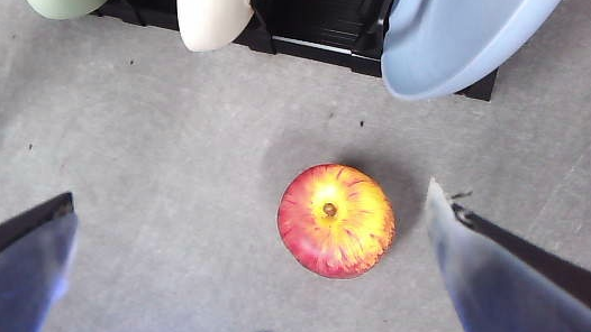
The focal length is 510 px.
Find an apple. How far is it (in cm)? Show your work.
Location: (336, 220)
Edges: (295, 179), (377, 261)
Size in the image = √((377 − 295)² + (261 − 179)²) = 116 px
Actual size ≈ 6.9 cm
Depth = focal length × actual size ÷ size in the image = 510 × 6.9 ÷ 116 = 30.3 cm
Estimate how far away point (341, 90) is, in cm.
39.6
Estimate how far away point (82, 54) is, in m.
0.484
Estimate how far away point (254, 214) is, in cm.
38.6
